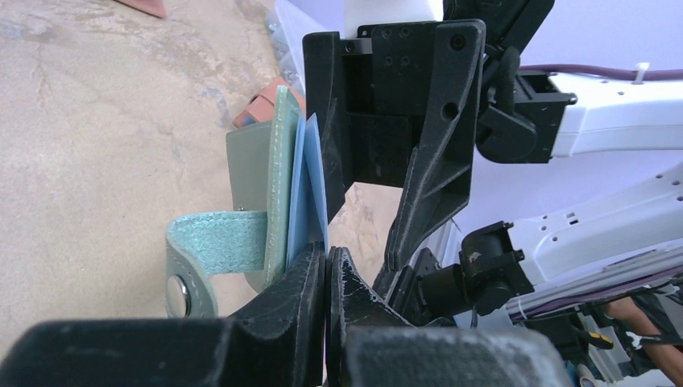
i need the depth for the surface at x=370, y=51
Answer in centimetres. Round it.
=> 20 centimetres
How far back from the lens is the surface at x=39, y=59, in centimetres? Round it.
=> 25 centimetres
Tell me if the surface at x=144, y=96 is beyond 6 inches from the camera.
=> yes
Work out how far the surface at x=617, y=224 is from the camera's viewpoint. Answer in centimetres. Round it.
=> 35 centimetres
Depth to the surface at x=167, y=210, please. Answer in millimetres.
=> 266 millimetres
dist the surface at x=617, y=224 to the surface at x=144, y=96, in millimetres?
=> 466 millimetres
